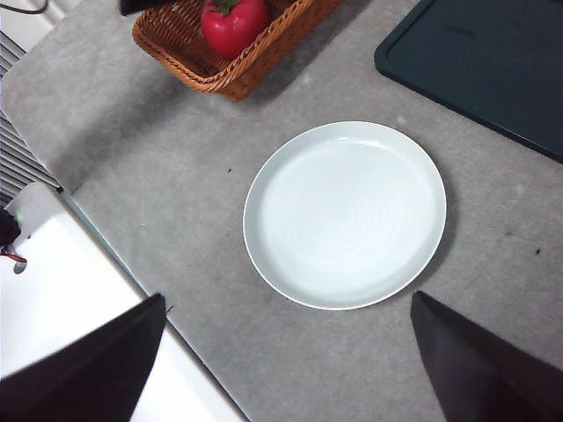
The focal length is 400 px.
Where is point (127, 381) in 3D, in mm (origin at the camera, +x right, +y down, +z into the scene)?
(-40, 42, 99)

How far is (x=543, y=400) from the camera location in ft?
0.223

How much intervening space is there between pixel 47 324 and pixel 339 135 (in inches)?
14.91

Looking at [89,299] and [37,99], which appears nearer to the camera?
[89,299]

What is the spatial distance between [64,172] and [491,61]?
1.711ft

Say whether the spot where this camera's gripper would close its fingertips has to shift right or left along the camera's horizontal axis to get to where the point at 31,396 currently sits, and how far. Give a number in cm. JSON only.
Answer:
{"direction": "left", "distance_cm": 4.7}

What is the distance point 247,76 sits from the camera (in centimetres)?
44.6

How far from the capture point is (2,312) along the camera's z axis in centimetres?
46.7

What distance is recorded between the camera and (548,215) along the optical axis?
31.9cm

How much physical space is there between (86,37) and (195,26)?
22.5 cm

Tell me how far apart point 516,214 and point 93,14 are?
698 mm

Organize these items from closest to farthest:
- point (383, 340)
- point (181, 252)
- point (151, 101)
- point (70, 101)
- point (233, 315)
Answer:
point (383, 340)
point (233, 315)
point (181, 252)
point (151, 101)
point (70, 101)

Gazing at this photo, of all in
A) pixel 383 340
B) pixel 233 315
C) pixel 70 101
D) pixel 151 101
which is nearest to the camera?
pixel 383 340

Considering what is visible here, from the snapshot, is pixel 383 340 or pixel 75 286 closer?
pixel 383 340

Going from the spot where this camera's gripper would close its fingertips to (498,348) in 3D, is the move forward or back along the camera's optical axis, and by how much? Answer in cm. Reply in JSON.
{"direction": "back", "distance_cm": 3.7}

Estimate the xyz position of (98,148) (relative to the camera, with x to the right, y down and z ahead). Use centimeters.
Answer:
(-25.2, -8.2, 52.7)

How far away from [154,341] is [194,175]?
0.359m

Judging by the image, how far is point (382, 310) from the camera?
13.05 inches

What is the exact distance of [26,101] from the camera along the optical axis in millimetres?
626

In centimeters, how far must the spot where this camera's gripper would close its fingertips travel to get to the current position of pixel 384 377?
22.7

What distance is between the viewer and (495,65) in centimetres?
38.3

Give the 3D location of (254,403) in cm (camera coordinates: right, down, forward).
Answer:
(-2.9, 16.4, 33.6)

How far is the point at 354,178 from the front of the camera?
384mm

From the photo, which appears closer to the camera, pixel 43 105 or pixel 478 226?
pixel 478 226

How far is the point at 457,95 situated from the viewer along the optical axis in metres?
0.383

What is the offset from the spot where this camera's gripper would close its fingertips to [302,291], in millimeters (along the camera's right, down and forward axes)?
(11, 44, 232)

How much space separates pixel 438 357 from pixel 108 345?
8.1cm
